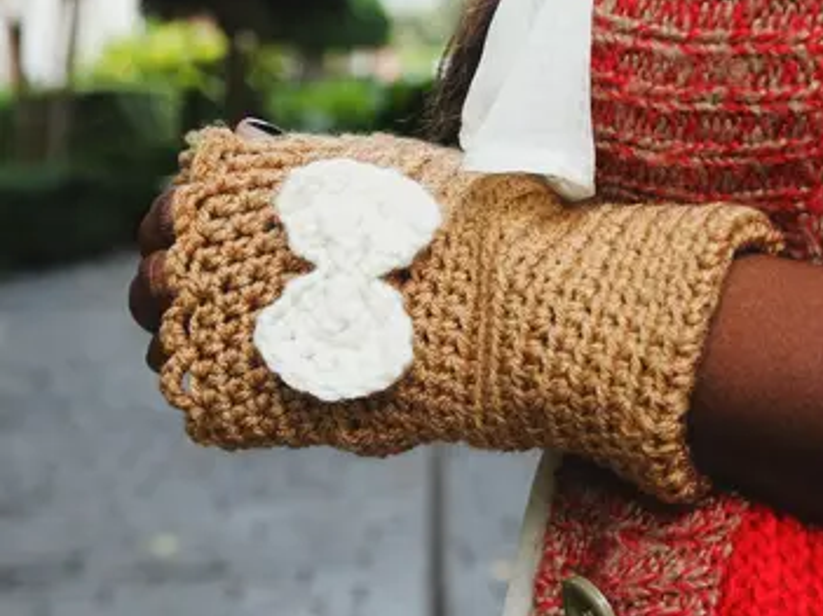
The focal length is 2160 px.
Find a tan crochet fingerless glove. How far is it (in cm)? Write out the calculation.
Position in the image: (470, 308)
Endpoints: (169, 284), (704, 336)
Size in pixels = sqrt((704 - 169)**2 + (336 - 284)**2) = 538 px
Physical size ~ 16.3 cm
Depth = focal length * physical size / size in pixels = 2160 * 16.3 / 538 = 65.4 cm
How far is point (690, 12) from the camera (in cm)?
64.9
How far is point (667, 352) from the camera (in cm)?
61.6
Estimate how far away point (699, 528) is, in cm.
65.7
